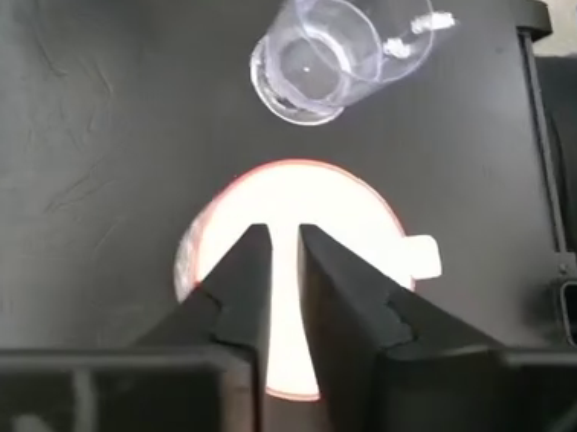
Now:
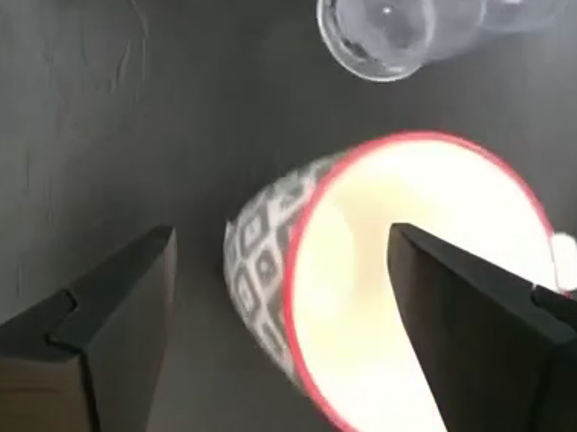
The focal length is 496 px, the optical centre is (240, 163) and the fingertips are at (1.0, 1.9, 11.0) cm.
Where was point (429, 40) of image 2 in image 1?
[343, 90]
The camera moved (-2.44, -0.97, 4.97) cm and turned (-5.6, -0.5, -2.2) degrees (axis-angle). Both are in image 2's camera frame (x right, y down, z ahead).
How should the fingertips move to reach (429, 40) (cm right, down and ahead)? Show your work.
Match in image 1: (343, 90)
Lens distortion: small
With the camera's turn undone = (343, 90) rotated by (5.6, 0.5, 2.2) degrees = (353, 44)
Disparity in x = 353 - 429 = -76 px
Pixels from centre = 353 - 240 = 113 px
Depth = (focal length * move right - pixels from centre * move ahead) / disparity = (496 * (-2.44) - 113 * 4.97) / (-76) = (-1210.24 - 561.61) / (-76) = -1771.85 / (-76) = 23.3 cm
Right of the camera = (x - centre x) * depth / focal length = (429 - 240) * 23.3 / 496 = 8.9 cm
Down from the camera = (y - centre y) * depth / focal length = (40 - 163) * 23.3 / 496 = -5.8 cm
From the fingertips = (right, down, depth) - fingertips = (8.9, -5.8, 23.3) - (1.0, 1.9, 11.0) = (7.9, -7.7, 12.3) cm
Between the fingers? no
